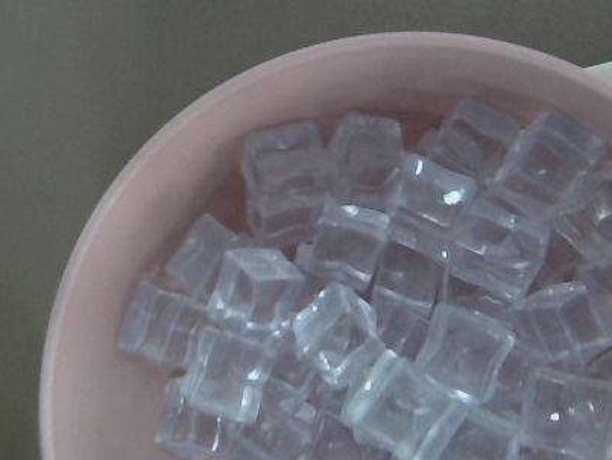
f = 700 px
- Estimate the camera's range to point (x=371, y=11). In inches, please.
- Approx. 11.1in.
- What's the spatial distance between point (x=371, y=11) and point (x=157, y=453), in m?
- Approx. 0.185m.
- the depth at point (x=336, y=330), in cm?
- Approx. 22.3cm.
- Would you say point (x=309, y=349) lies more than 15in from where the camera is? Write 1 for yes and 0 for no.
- 0
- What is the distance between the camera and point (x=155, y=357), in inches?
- Approx. 9.0in.
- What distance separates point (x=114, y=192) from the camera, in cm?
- Approx. 19.8cm.
